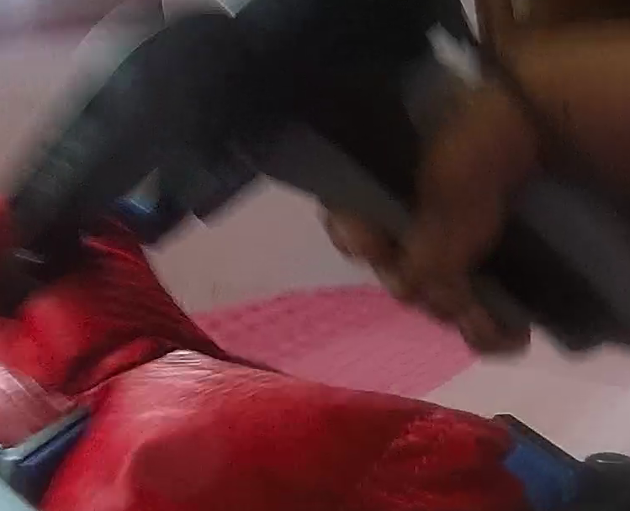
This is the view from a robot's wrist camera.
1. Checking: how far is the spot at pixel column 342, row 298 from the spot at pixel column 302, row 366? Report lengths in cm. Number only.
21.1
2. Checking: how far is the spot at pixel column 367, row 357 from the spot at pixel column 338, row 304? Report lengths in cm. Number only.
17.3
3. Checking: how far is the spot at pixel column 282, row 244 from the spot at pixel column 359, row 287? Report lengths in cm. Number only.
11.0
